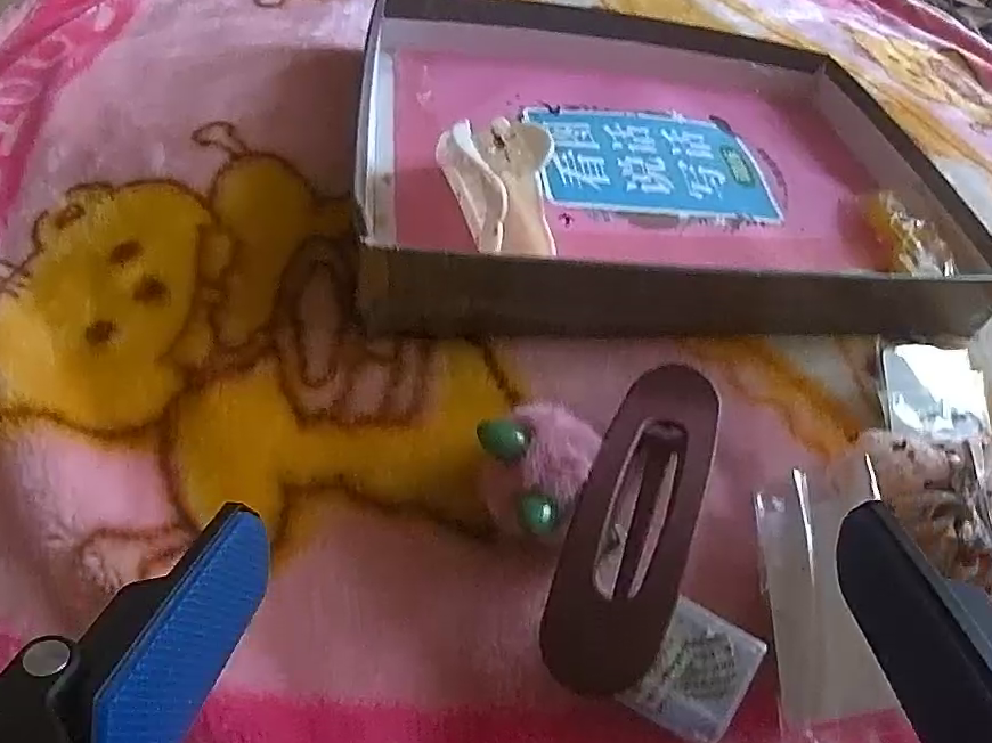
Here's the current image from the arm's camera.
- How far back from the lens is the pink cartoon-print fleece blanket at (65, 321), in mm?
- 205 mm
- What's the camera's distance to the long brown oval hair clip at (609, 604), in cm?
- 16.8 cm
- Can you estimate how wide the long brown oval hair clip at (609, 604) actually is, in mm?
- 32 mm
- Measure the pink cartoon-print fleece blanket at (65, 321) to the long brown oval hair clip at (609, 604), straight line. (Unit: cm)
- 20.2 cm
